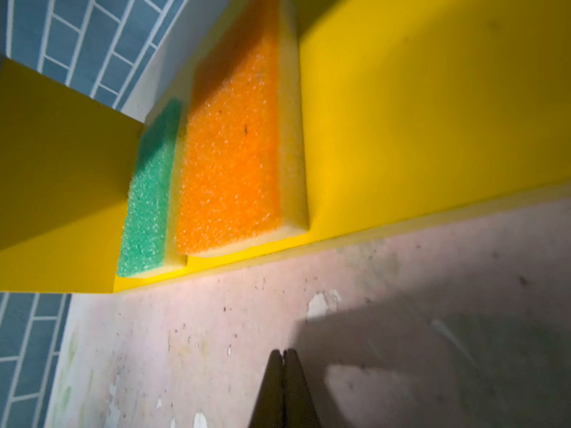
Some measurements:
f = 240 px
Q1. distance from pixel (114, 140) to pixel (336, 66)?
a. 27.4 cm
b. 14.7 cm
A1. a

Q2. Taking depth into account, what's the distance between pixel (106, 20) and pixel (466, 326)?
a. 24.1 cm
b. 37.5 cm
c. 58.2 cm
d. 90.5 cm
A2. c

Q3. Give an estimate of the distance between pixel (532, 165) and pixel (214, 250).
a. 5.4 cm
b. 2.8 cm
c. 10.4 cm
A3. c

